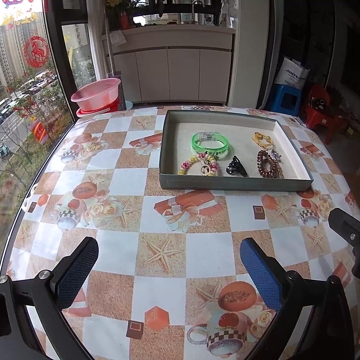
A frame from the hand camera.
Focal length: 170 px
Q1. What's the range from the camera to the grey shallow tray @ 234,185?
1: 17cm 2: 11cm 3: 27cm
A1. 3

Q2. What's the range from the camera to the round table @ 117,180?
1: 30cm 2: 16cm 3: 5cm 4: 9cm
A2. 1

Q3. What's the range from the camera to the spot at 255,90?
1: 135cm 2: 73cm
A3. 1

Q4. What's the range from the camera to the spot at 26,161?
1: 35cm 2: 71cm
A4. 2

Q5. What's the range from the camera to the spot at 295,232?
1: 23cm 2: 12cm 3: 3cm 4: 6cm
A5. 1

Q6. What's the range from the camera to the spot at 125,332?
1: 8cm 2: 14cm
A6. 2

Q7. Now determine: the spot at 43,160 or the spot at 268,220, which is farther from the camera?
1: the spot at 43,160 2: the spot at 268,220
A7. 1

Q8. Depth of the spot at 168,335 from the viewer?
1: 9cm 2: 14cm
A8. 2

